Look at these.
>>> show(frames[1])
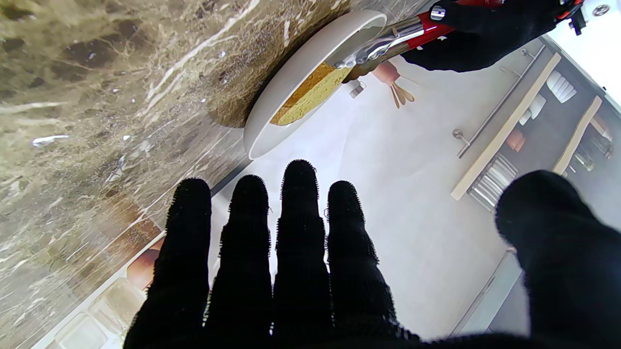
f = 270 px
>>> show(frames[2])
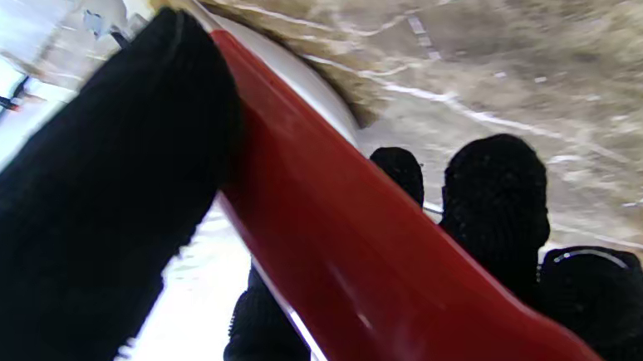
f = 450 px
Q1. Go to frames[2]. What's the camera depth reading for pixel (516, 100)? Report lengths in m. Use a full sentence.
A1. Looking through the camera, pixel (516, 100) is about 0.307 m away.

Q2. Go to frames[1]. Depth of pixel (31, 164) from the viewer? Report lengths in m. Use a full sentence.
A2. The z-distance from the camera to pixel (31, 164) is 0.134 m.

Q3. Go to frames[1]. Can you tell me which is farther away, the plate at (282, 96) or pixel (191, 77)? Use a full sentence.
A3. When the plate at (282, 96) and pixel (191, 77) are compared by camera distance, the farther is the plate at (282, 96).

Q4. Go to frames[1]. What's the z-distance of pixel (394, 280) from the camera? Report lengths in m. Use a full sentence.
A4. The range from the camera to pixel (394, 280) is 0.641 m.

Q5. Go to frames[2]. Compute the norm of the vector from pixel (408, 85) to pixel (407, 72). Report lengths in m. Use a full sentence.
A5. Pixel (408, 85) and pixel (407, 72) are 0.017 m apart.

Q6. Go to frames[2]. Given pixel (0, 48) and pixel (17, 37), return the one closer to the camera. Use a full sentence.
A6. Of pixel (0, 48) and pixel (17, 37), the one in front from the camera's view is pixel (17, 37).

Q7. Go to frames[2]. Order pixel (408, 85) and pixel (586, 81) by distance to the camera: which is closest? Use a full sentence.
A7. From the camera's viewpoint, the closer of pixel (408, 85) and pixel (586, 81) is pixel (586, 81).

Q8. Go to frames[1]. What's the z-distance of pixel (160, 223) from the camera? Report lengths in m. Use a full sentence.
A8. The depth at pixel (160, 223) is 0.441 m.

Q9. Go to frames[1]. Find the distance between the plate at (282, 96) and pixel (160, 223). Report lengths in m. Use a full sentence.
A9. A string stretched from the plate at (282, 96) to pixel (160, 223) would measure 0.320 m.

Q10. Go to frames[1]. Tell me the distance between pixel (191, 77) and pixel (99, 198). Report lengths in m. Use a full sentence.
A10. The straight-line distance between pixel (191, 77) and pixel (99, 198) is 0.133 m.

